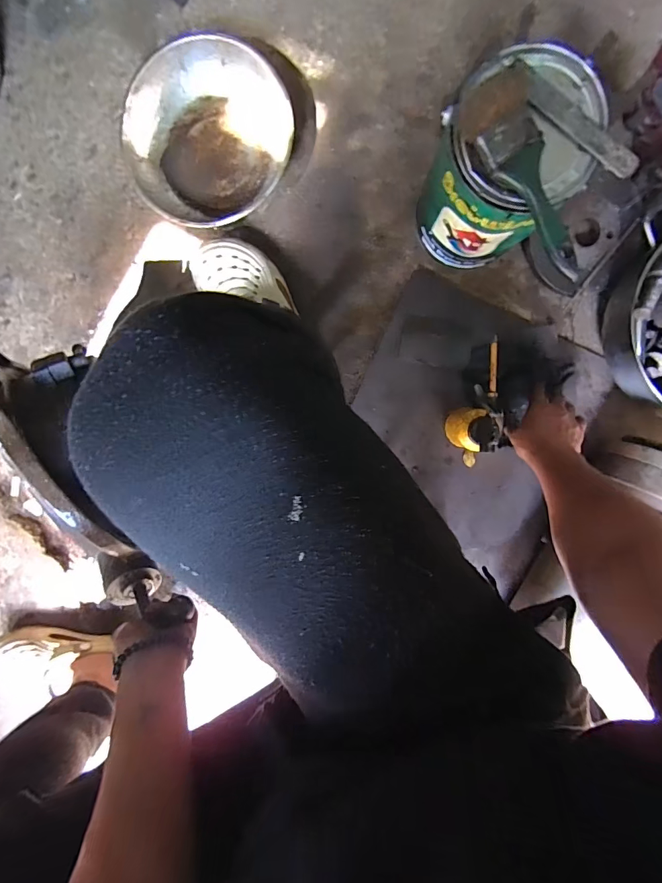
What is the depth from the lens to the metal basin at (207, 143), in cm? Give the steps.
Opposite edges: (204, 32), (204, 228)
Physical size across the view ≈ 29.5 cm
Size in pixels = 228 - 32 = 196 px
Focal length ≈ 390 px
Distance = focal length · physical size / size in pixels = 390 · 29.5 / 196 = 58.7 cm
